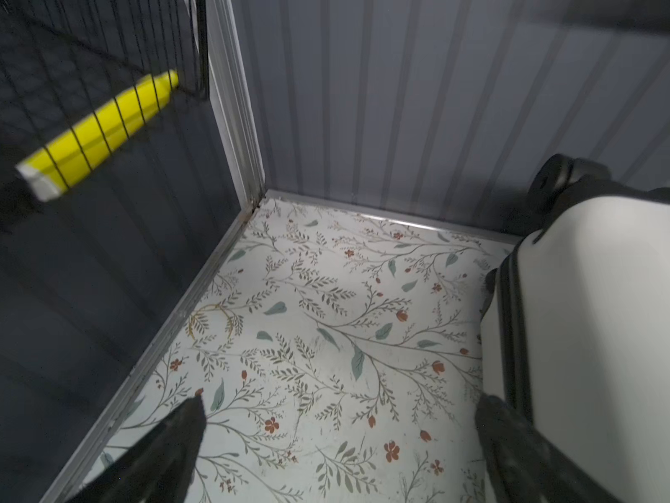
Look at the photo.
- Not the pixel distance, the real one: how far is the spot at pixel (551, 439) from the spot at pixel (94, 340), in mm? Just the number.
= 427
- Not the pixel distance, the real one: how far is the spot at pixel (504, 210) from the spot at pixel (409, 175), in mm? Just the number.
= 176
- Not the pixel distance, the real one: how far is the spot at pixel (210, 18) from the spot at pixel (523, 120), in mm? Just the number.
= 444
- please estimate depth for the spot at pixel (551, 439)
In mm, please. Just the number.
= 172
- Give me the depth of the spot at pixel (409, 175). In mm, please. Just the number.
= 494
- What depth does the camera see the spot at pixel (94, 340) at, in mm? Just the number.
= 317
